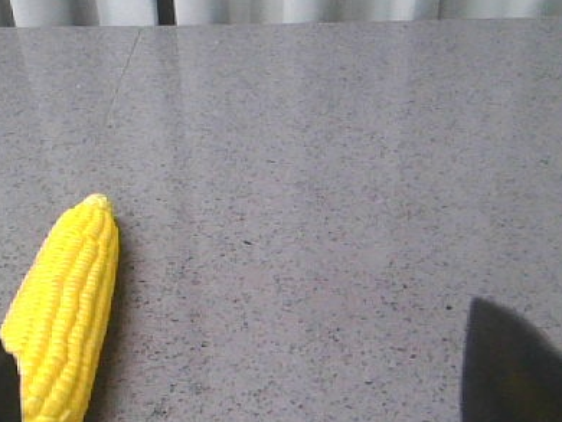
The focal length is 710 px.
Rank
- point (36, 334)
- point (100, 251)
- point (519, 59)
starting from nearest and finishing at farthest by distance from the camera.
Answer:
1. point (36, 334)
2. point (100, 251)
3. point (519, 59)

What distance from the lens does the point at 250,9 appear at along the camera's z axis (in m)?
0.756

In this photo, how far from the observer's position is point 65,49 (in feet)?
2.262

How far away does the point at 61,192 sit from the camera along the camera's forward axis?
495mm

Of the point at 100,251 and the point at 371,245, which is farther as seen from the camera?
the point at 371,245

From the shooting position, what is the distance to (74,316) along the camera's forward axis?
33.7cm

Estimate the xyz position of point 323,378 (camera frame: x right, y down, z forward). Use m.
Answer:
(0.021, 0.084, 0.365)

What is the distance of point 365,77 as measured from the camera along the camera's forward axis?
63.9 centimetres

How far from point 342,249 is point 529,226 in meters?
0.121

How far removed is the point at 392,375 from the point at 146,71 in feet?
1.305

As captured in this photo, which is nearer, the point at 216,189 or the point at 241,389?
the point at 241,389

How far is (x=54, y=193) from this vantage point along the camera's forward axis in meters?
0.493

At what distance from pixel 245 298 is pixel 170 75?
0.996 ft

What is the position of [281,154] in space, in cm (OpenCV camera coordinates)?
(0.0, -4.2, 53.5)

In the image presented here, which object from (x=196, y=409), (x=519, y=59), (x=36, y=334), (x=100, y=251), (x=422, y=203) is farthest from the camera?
(x=519, y=59)

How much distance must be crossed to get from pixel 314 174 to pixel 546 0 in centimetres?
38.6

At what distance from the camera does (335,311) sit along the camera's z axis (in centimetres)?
40.2

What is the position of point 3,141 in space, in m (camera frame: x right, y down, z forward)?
(-0.220, -0.055, 0.549)

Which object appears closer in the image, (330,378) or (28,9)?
(330,378)

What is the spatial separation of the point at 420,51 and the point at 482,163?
196mm

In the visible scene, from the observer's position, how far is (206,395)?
35.5 cm

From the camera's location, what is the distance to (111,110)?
592mm

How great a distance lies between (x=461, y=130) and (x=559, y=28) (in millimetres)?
240
